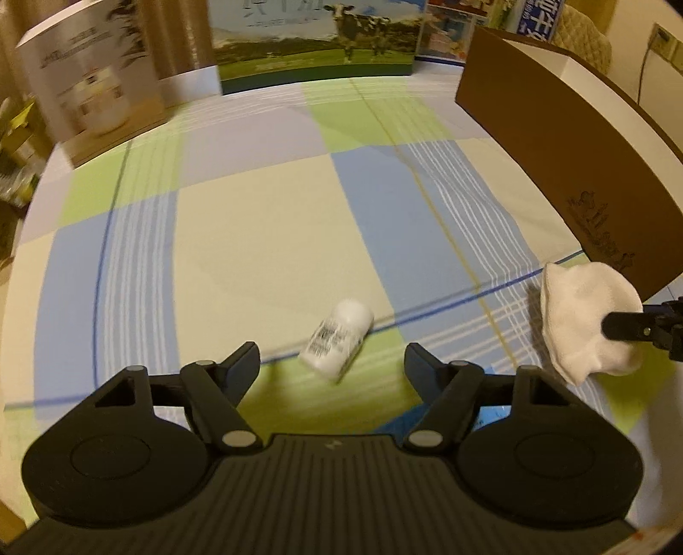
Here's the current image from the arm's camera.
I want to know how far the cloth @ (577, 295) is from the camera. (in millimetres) 171
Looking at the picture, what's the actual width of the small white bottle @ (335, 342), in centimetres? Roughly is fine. 3
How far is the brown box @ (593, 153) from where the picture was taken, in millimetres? 203
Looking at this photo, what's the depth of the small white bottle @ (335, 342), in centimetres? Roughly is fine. 18
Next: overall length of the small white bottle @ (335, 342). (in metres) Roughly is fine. 0.05
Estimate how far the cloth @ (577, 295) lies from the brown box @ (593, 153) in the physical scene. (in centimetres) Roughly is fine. 15
